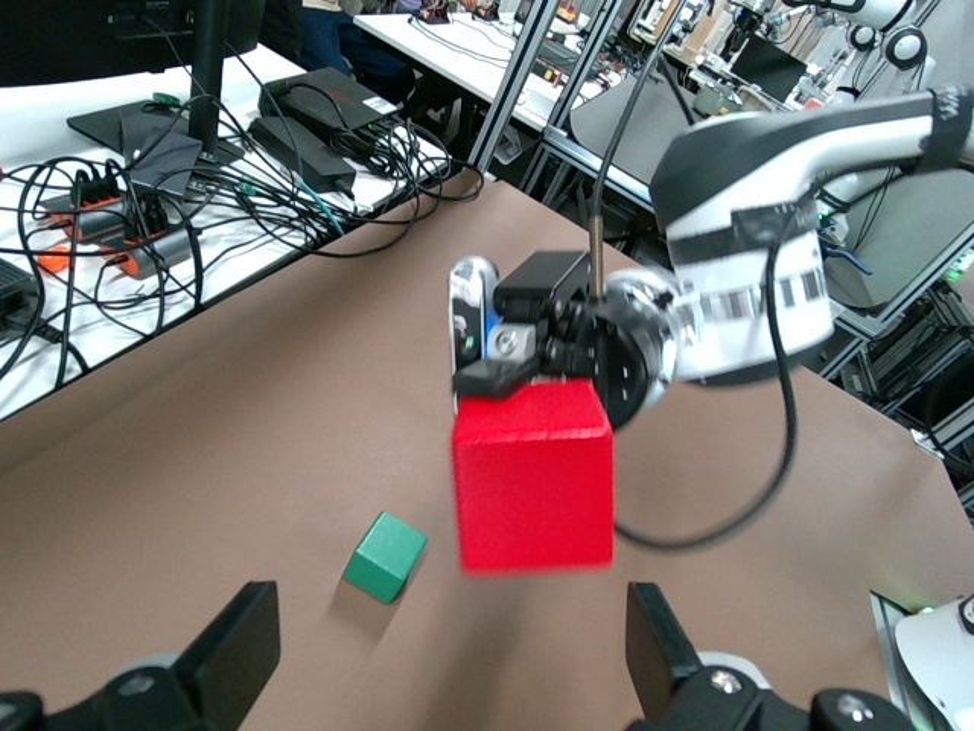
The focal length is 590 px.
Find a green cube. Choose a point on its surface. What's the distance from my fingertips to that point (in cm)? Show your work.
Where the fingertips would meet: pixel (454, 595), depth ~ 16.4 cm
Green cube: pixel (384, 559), depth ~ 51.8 cm
Forward = object depth - fingertip depth = 51.8 - 16.4 = 35.4 cm
Right of the fingertips ~ -8.4 cm
Down from the fingertips ~ 10.2 cm
Straight-line distance = sqrt(forward**2 + right**2 + down**2) = sqrt(35.4**2 + (-8.4)**2 + 10.2**2) = 37.8 cm
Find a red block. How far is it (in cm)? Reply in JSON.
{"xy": [533, 453], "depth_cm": 25.8}
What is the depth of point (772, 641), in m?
0.70
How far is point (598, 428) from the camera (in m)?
0.26
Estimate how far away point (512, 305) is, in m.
0.34
